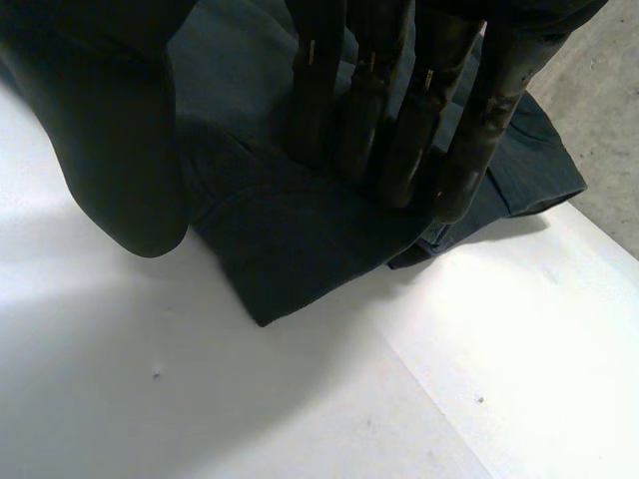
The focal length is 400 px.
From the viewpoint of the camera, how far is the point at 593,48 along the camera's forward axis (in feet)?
1.70

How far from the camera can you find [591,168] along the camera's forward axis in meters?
0.54

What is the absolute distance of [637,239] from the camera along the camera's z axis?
0.51 m

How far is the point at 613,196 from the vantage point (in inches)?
20.62

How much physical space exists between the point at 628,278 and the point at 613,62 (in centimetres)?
28.9

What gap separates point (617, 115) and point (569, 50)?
0.362 feet

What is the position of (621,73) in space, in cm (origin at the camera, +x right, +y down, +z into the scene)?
(39.4, -21.0, 50.2)

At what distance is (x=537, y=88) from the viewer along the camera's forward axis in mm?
566

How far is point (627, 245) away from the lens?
20.42 inches

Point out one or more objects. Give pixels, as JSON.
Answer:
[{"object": "cloth", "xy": [291, 240]}]

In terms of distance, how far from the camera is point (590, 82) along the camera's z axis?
1.721 feet

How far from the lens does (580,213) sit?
1.803 ft

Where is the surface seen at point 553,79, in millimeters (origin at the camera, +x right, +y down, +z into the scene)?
(336, -222, 551)
